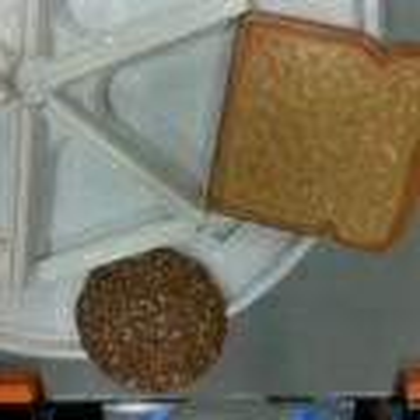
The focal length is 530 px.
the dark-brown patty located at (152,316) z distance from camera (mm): 254
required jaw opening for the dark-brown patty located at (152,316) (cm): 7.1
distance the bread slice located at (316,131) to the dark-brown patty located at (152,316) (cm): 11.7
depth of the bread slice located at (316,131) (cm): 20.6
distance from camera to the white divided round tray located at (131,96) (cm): 22.2
